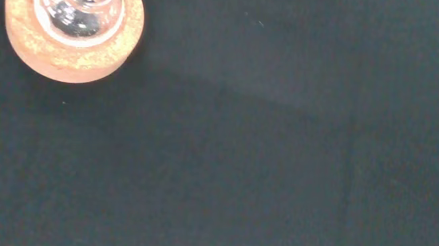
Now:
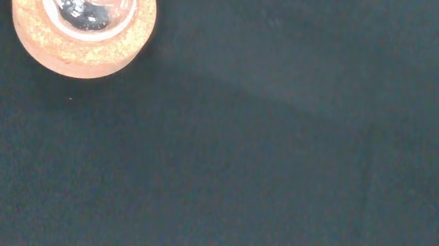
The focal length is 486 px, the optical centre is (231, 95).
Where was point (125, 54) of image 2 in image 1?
[115, 59]
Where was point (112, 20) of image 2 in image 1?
[102, 26]
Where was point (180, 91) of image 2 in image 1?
[169, 92]
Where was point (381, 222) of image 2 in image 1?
[365, 212]
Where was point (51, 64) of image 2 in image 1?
[44, 70]
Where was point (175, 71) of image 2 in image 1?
[163, 73]
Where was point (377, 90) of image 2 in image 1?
[359, 86]
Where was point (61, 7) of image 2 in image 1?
[53, 16]
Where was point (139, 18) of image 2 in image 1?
[127, 24]
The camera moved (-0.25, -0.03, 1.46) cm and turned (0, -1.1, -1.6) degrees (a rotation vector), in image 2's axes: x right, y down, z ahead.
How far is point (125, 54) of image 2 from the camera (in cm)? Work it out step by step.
Match in image 1: (115, 59)
Lens distortion: small
Corrected for the turn = (115, 59) rotated by (0, 1.1, 1.6) degrees = (126, 56)
Shift in y = 56 - 54 = 2 px, too small to triangulate
Depth by eye ~ 28.5 cm
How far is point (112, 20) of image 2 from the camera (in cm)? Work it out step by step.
Match in image 1: (102, 26)
Lens distortion: small
Corrected for the turn = (102, 26) rotated by (0, 1.1, 1.6) degrees = (114, 23)
Shift in y = 23 - 20 = 3 px, too small to triangulate
Depth by eye ~ 27.9 cm
